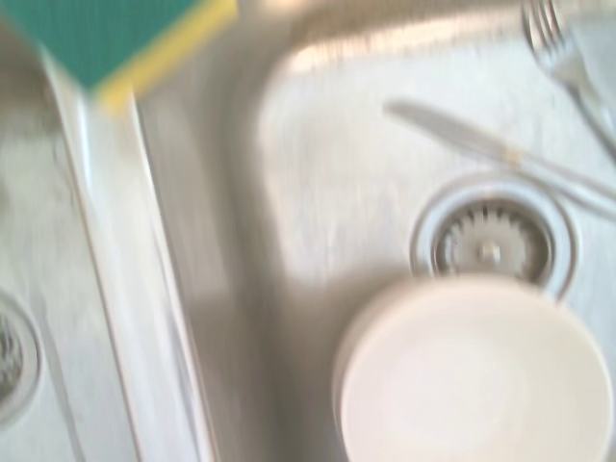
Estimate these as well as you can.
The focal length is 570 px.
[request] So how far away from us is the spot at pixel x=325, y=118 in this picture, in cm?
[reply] 40.7
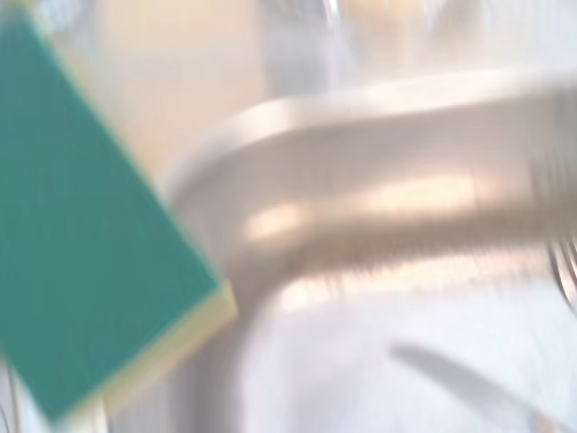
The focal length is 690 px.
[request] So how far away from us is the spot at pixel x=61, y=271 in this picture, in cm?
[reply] 19.2
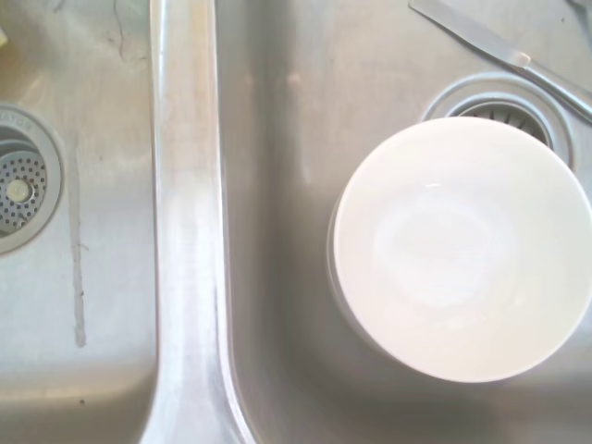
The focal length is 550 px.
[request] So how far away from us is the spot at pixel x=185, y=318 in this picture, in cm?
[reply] 24.3
